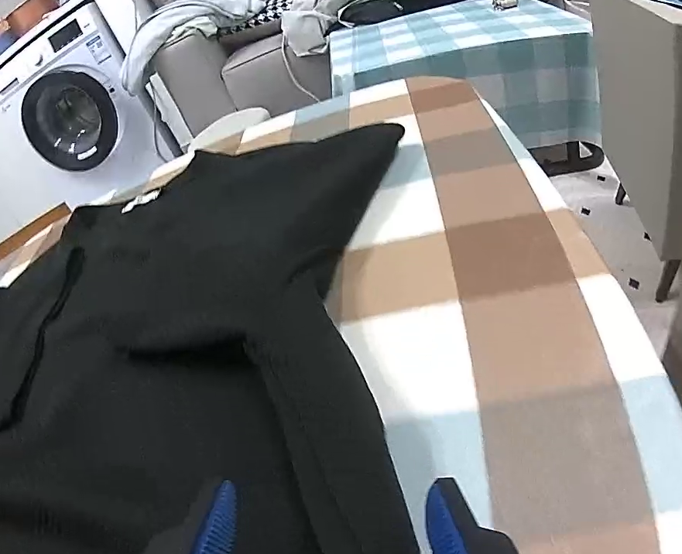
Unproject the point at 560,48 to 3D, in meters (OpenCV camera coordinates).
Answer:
(0.494, -0.549, 0.923)

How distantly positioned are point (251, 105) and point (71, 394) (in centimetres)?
159.3

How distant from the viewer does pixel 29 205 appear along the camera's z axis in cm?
227.5

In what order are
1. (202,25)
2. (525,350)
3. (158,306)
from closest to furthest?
(525,350)
(158,306)
(202,25)

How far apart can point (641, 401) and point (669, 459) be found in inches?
1.29

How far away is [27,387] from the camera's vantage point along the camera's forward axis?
0.32m

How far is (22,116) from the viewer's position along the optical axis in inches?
71.12

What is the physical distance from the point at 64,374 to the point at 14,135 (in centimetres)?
239.8

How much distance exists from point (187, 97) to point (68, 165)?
2.600 ft

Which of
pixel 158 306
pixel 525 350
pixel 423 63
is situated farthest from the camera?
pixel 423 63

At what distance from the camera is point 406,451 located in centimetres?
20.8

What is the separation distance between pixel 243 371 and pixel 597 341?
191 mm

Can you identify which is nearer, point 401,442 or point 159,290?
point 401,442

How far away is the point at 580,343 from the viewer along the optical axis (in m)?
0.22

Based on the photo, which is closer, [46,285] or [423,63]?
[46,285]

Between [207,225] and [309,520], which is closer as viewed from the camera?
[309,520]

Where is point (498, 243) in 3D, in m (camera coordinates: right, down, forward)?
(0.101, -0.024, 0.297)

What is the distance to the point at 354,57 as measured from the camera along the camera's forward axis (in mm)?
1080

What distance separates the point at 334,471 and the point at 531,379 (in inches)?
4.20

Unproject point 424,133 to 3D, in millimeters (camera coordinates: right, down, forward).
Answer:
(80, -142, 445)

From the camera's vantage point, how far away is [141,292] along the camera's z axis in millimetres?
341

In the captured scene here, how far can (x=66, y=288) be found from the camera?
0.42 m

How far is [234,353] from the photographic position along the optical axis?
0.864ft
